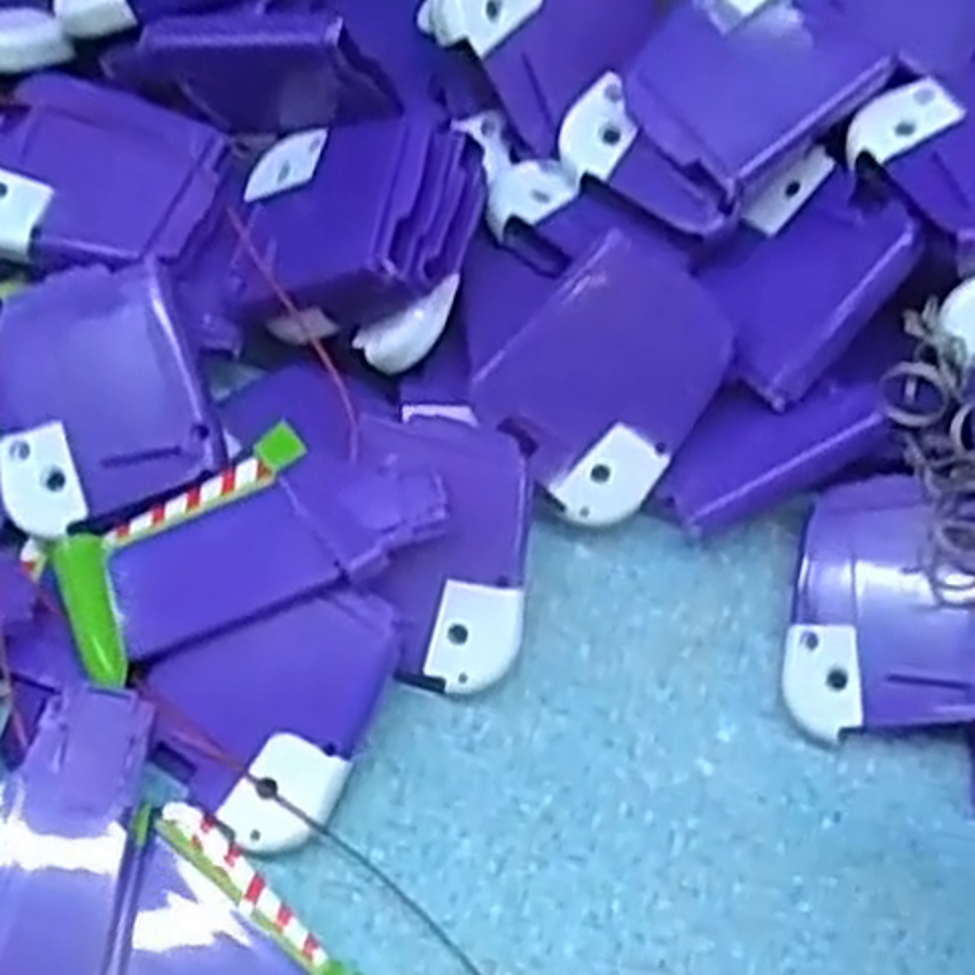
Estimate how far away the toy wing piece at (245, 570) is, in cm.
31.9
